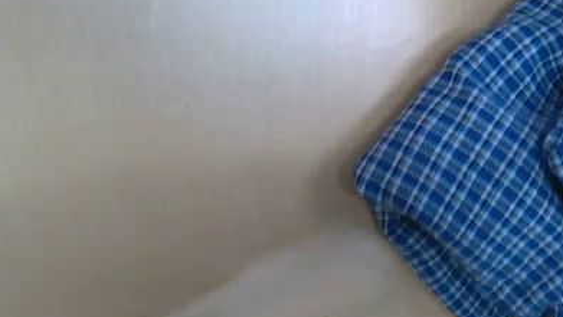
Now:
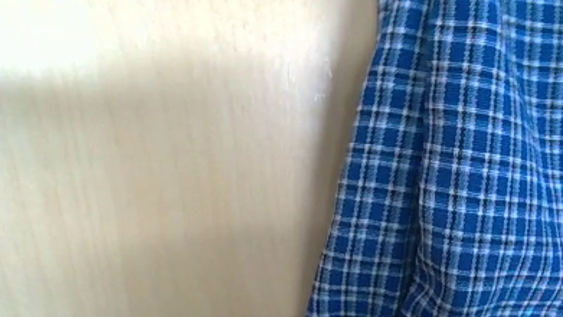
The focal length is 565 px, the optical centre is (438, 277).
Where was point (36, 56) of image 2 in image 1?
out of view
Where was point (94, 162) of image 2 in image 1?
out of view
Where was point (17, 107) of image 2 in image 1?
out of view
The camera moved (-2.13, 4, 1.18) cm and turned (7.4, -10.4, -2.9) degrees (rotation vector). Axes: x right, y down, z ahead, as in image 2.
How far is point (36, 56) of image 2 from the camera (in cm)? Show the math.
Match in image 1: out of view, so can't triangulate
Depth by eye ≈ 11.6 cm
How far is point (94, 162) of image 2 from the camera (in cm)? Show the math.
Match in image 1: out of view, so can't triangulate
Depth by eye ≈ 12.5 cm
